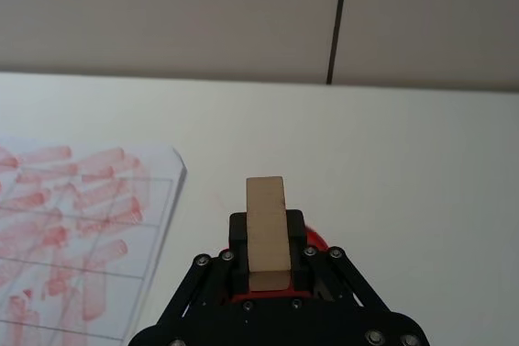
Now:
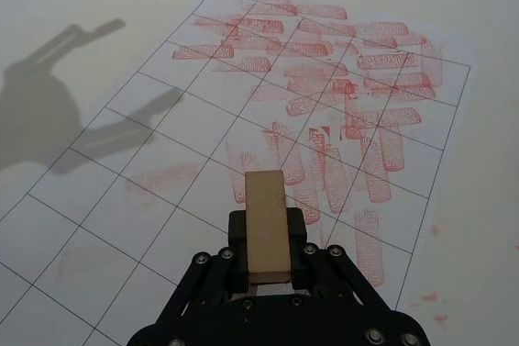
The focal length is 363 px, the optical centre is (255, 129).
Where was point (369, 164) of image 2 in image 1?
[69, 319]
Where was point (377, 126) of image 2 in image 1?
[83, 270]
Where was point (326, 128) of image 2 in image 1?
[28, 291]
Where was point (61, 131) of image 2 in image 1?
out of view
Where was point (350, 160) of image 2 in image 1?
[49, 321]
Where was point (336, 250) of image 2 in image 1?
on the gripper
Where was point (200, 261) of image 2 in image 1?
on the gripper
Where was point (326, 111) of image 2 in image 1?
[32, 270]
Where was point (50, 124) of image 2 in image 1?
out of view
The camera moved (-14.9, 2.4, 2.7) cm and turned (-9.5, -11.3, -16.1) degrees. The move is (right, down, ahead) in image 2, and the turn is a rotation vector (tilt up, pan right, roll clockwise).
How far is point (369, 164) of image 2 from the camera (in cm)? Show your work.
In image 1: (69, 319)
Lens distortion: small
Corrected for the turn = (69, 319) rotated by (9.5, 11.3, 16.1) degrees = (128, 196)
Disparity in x = 128 − 369 = -241 px
Pixels from centre = 128 − 255 = -127 px
Depth = (focal length × move right − pixels from centre × move ahead) / disparity = (363 × (-14.9) − (-127) × 2.7) / (-241) = (-5408.7 − (-342.9)) / (-241) = -5065.8 / (-241) = 21.0 cm
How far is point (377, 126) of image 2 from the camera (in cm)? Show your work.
In image 1: (83, 270)
Lens distortion: small
Corrected for the turn = (83, 270) rotated by (9.5, 11.3, 16.1) degrees = (148, 160)
Disparity in x = 148 − 377 = -229 px
Pixels from centre = 148 − 255 = -107 px
Depth = (focal length × move right − pixels from centre × move ahead) / disparity = (363 × (-14.9) − (-107) × 2.7) / (-229) = (-5408.7 − (-288.9)) / (-229) = -5119.8 / (-229) = 22.4 cm
